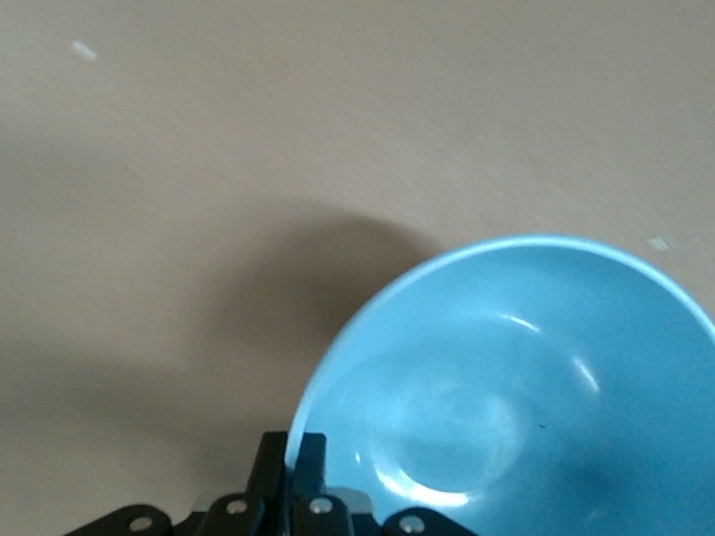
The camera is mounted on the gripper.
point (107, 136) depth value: 17.7 cm
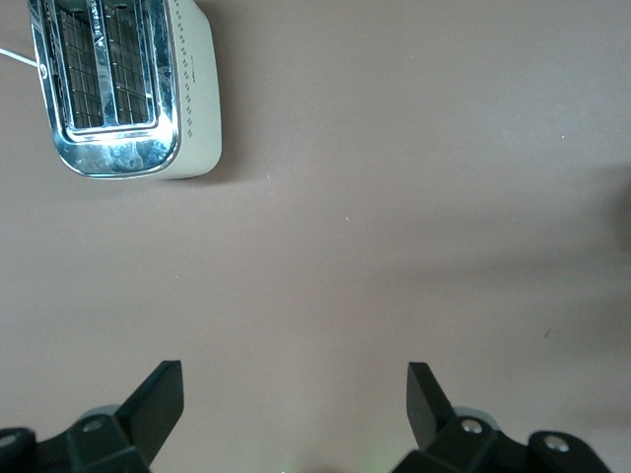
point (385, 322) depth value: 62.0 cm
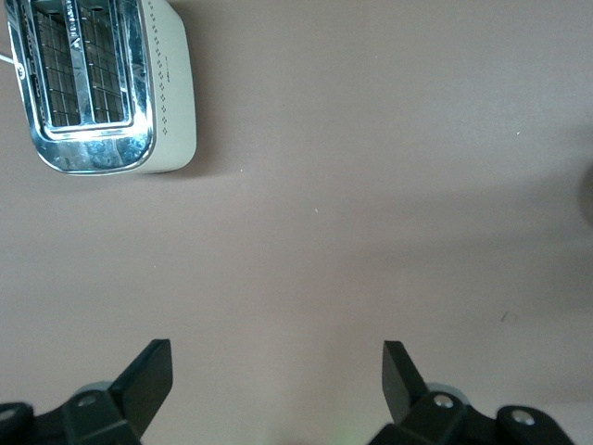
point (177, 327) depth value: 63.3 cm
